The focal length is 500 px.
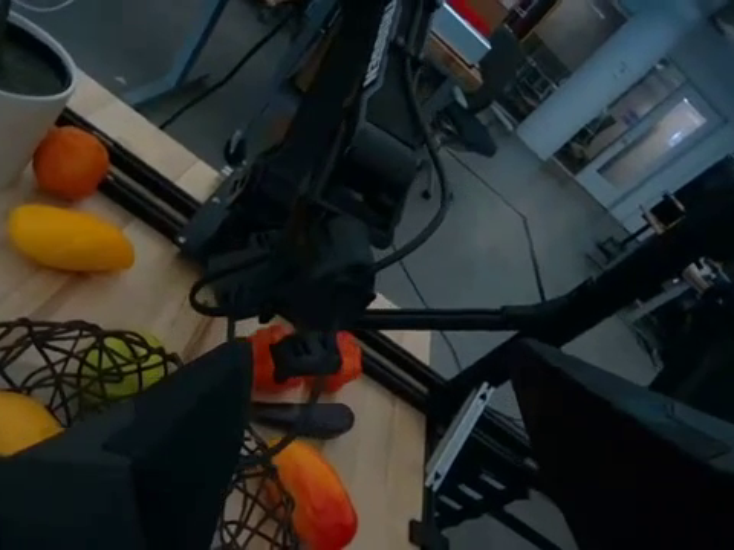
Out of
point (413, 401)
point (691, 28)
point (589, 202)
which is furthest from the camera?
point (589, 202)

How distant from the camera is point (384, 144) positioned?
0.39m

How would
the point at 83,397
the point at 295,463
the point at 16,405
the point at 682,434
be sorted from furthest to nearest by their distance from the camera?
the point at 295,463 > the point at 83,397 > the point at 16,405 > the point at 682,434

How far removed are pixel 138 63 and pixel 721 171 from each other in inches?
237.34

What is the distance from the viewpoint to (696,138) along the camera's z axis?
5.66m

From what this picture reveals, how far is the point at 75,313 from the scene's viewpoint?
1.515ft

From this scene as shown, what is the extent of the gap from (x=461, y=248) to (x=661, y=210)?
3.48m

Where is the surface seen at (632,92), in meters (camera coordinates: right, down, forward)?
(2.956, -2.041, 5.632)

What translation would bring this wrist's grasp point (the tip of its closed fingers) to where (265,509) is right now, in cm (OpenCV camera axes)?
(-8.5, 16.3, 26.9)

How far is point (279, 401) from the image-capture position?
55.6 centimetres

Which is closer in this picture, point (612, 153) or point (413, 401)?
point (413, 401)

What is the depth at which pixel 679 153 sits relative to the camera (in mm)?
5763

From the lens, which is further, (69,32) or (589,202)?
(589,202)

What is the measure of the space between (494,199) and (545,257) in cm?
72.7

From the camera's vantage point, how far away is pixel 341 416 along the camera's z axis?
56.0cm

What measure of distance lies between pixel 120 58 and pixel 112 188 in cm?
220.5

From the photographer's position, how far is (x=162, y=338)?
50.9 centimetres

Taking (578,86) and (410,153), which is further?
(578,86)

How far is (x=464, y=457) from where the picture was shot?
746 mm

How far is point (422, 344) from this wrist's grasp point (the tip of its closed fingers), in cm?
72.9

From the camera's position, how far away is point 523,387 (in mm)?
104

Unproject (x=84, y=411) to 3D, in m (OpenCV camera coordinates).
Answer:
(-0.227, 0.110, 0.384)

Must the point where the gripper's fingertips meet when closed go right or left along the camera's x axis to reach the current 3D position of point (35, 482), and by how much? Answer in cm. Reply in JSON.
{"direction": "left", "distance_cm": 3.5}

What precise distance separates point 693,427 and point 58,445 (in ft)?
0.28

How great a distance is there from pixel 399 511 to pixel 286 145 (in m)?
0.44

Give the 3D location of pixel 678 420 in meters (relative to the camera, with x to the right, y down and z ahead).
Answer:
(0.044, 0.021, 0.071)

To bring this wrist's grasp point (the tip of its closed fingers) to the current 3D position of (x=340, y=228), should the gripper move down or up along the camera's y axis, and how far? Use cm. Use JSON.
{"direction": "up", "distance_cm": 5.6}
